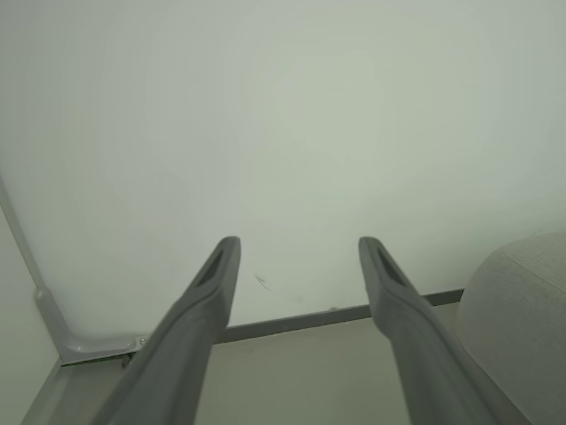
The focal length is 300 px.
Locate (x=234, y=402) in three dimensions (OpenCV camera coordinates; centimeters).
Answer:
(-11.0, 43.2, 66.5)

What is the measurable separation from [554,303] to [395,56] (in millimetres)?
560

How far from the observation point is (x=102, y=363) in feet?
2.573

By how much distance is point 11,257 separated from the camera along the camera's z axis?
625mm

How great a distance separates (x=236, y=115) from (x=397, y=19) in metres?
0.393

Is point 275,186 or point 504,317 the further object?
point 275,186

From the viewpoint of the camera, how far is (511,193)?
2.640 feet

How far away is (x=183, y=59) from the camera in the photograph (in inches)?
23.74

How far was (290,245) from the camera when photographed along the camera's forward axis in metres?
0.774

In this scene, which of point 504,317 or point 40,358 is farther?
point 40,358

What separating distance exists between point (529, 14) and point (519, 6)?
0.035 m

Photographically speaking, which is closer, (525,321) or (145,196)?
(525,321)

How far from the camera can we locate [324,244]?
786 mm

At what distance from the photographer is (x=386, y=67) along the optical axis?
2.118 ft

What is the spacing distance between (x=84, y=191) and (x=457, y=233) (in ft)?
3.134

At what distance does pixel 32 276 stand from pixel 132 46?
1.750 feet

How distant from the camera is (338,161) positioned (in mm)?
712

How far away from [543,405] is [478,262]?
532 millimetres

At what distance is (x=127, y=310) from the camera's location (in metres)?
0.766

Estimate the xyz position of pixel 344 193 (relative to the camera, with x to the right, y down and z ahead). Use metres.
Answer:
(0.154, -0.049, 0.742)

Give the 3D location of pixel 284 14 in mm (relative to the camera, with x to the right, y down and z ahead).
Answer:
(4, -389, 592)
